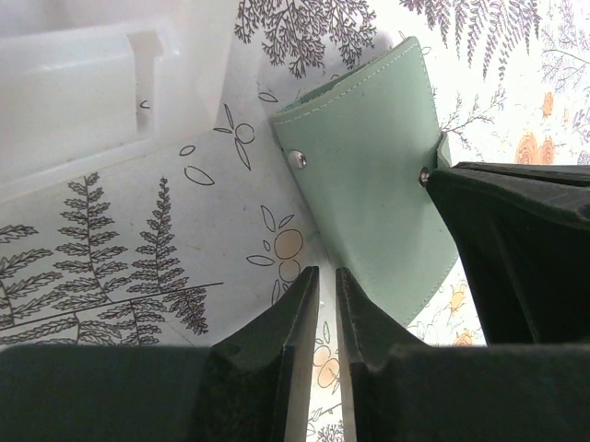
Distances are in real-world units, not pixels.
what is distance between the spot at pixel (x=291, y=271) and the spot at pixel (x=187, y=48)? About 3.1 inches.
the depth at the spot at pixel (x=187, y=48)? About 4.5 inches.
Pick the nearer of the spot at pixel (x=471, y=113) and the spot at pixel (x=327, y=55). The spot at pixel (x=327, y=55).
